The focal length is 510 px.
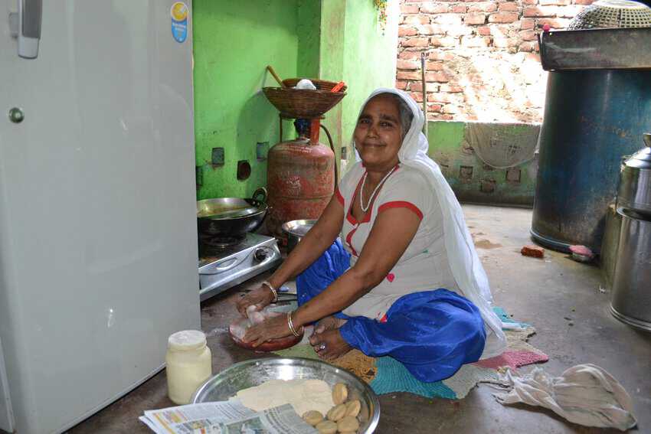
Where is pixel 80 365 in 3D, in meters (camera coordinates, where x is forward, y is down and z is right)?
(1.48, 0.44, -0.72)

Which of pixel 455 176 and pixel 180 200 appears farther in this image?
pixel 455 176

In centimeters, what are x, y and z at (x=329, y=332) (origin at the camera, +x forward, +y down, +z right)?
(196, 45, 2)

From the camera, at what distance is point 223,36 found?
3.12 metres

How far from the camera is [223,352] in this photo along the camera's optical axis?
6.78ft

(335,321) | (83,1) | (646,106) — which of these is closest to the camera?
(83,1)

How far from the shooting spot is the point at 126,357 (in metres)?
1.65

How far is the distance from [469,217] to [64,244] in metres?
4.01

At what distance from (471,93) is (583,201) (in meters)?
2.65

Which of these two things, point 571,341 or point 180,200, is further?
point 571,341

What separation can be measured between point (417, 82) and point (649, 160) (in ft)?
13.3

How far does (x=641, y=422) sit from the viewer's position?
1.67 m

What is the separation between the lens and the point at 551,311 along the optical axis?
8.54ft

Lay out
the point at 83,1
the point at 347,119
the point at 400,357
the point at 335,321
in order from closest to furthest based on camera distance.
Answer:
the point at 83,1, the point at 400,357, the point at 335,321, the point at 347,119

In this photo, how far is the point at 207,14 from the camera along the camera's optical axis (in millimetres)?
2967

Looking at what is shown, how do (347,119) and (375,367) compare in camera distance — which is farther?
(347,119)

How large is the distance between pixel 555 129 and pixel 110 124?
10.5 ft

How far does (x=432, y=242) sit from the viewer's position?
6.28 ft

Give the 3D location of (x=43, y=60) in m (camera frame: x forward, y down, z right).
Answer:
(1.26, -0.39, -0.70)

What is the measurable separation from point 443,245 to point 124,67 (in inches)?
49.2

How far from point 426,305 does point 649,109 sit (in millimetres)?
2483

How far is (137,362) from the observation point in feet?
5.60

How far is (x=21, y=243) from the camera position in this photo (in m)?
1.27
